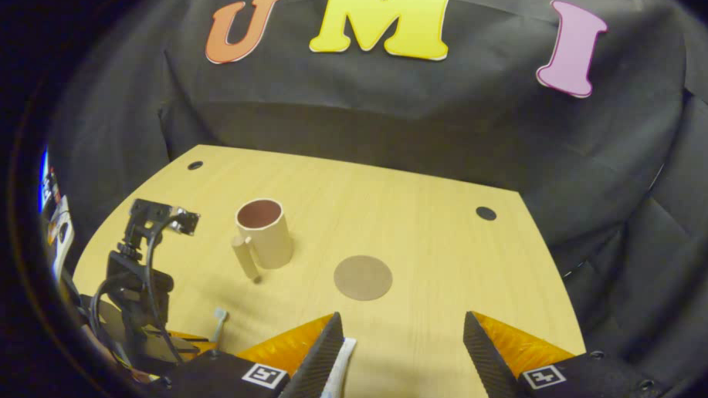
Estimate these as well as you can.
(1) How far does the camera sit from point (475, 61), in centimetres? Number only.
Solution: 44.1
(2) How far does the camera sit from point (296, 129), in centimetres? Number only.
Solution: 70.0
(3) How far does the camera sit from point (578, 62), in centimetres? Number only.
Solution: 31.2
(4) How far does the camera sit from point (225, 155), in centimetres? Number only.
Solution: 75.1
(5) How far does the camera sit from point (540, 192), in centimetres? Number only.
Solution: 58.1
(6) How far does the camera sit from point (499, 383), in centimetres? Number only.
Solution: 6.0
